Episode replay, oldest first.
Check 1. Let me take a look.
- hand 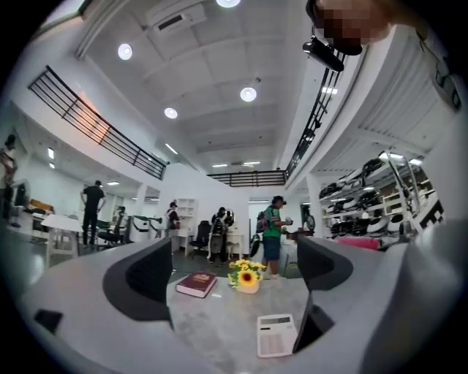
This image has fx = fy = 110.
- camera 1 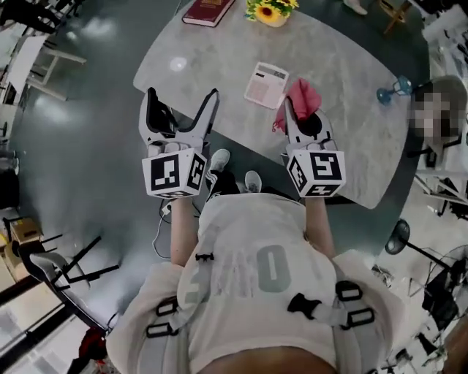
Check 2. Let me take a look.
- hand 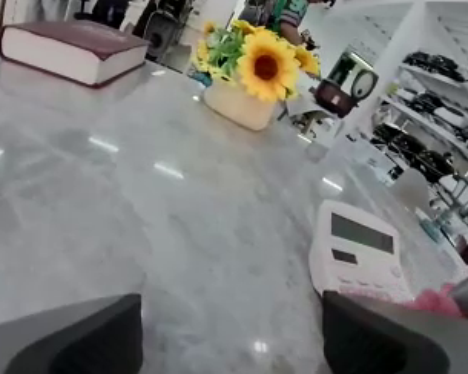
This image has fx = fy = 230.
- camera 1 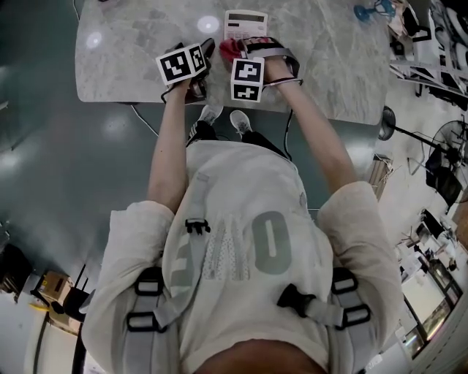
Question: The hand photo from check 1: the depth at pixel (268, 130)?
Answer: 525 centimeters

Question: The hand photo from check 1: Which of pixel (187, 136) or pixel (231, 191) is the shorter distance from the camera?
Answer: Pixel (231, 191)

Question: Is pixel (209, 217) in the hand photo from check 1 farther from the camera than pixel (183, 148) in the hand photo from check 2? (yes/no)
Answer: Yes

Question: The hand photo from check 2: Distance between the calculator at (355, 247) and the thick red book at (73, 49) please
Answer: 37 centimeters

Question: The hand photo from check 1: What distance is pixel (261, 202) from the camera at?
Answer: 546 centimeters

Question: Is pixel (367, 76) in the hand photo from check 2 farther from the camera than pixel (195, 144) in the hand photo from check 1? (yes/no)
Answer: No

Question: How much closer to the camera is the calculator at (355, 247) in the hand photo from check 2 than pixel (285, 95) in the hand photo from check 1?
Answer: 327 centimeters

